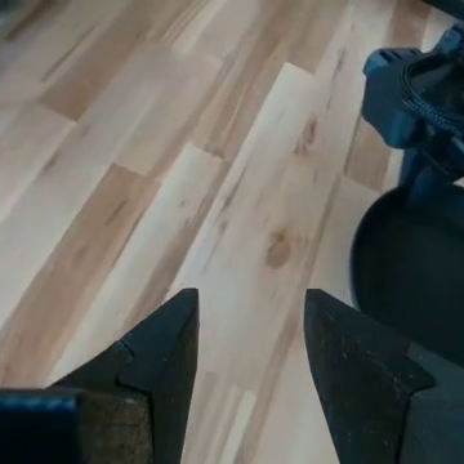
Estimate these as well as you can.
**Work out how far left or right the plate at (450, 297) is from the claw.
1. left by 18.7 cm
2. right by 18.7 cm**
2. right by 18.7 cm

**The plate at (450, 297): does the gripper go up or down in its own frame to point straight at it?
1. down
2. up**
1. down

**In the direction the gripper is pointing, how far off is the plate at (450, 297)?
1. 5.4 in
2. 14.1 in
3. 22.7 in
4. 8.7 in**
4. 8.7 in

